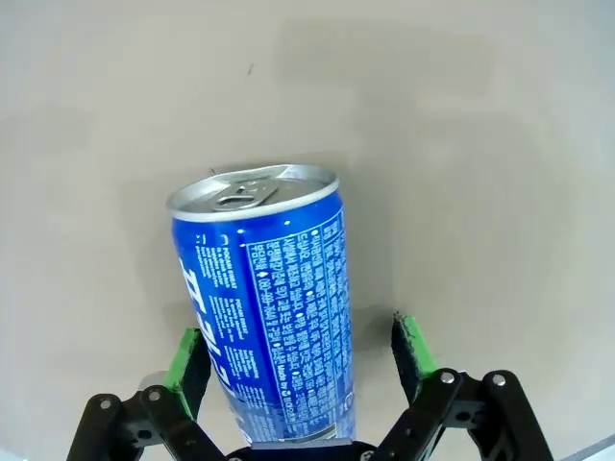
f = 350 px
what is distance of the spot at (328, 91) to the camera
Round it.
0.12 meters
Work out how far the spot at (242, 83) is from the spot at (433, 241). Round it.
0.10 meters
Is the spot at (433, 241) nearer to the point the photo was taken from than the spot at (55, 423)?
Yes
How far back from the lens is the spot at (360, 251)? Round it.
0.14 meters
If I'm looking through this camera, how far away is the spot at (242, 83)? Round it.
0.11 meters
the depth at the spot at (103, 268)? Round it.
0.14 meters
What distance is the spot at (374, 15) from the camera at? Round it.
0.11 meters
